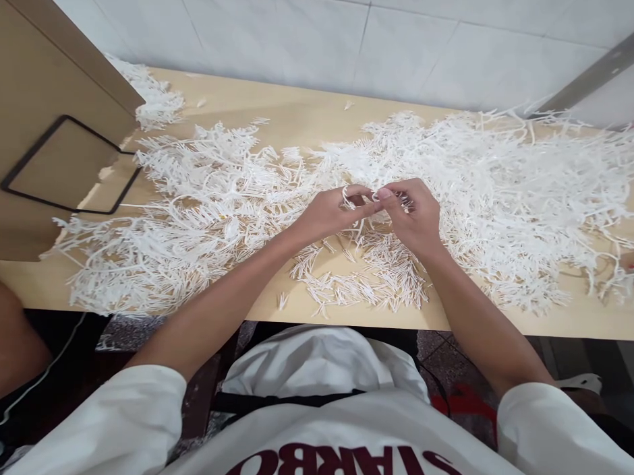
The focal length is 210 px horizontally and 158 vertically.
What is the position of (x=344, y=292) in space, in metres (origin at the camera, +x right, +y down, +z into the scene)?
(0.041, 0.106, 0.309)

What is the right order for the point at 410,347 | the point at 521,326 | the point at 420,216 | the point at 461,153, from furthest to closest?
1. the point at 410,347
2. the point at 461,153
3. the point at 521,326
4. the point at 420,216

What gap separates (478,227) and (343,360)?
37.3 cm

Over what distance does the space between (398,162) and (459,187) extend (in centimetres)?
12.5

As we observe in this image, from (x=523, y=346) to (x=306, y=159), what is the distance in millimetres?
469

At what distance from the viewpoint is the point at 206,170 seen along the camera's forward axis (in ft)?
1.099

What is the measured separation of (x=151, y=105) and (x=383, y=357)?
2.377 feet

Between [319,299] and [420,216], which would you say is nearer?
[420,216]

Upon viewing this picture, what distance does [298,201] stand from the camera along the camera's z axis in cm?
35.8

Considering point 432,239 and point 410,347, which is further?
point 410,347

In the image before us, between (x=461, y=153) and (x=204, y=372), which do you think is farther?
(x=204, y=372)

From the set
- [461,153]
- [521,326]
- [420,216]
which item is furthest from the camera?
[461,153]

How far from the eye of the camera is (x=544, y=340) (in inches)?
40.99

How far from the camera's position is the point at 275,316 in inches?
11.82

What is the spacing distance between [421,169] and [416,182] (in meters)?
0.166

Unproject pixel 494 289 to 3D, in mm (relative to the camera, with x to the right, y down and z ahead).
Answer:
(284, 110, 318)

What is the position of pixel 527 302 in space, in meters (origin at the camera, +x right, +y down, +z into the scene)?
(0.334, 0.136, 0.313)

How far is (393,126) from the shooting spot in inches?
16.68

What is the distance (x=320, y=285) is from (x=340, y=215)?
14.1cm

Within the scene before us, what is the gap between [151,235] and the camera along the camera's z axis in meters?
0.303

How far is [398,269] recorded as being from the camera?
1.053 feet

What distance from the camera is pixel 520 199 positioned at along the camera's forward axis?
334 millimetres

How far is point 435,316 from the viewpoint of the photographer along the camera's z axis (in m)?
0.302
